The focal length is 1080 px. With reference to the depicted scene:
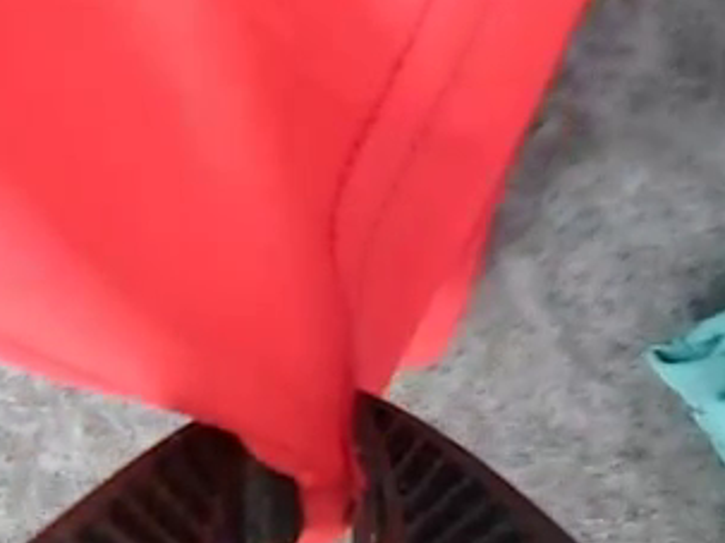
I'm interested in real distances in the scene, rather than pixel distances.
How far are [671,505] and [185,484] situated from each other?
11.2cm

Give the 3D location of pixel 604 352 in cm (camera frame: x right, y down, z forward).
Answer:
(4.0, 1.4, 18.2)

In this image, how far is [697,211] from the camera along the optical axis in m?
0.17

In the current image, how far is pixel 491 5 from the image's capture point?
0.457 ft

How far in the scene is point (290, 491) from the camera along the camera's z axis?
0.417 ft

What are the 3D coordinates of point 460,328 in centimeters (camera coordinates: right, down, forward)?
(1.6, 1.0, 18.0)

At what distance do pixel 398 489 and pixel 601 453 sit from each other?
0.282 feet

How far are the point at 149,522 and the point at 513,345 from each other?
88mm

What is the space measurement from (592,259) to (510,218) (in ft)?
0.05

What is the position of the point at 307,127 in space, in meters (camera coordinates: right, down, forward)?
(-0.007, -0.019, 0.143)

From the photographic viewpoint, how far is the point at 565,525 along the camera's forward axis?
20.1cm

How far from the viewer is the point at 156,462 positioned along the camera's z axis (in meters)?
0.12

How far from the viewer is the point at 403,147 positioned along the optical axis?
0.15m

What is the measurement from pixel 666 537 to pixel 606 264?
0.194ft

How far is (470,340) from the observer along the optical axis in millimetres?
181

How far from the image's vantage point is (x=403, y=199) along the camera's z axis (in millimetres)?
148

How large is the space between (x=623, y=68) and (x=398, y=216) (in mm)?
40

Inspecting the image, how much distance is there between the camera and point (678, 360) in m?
0.16
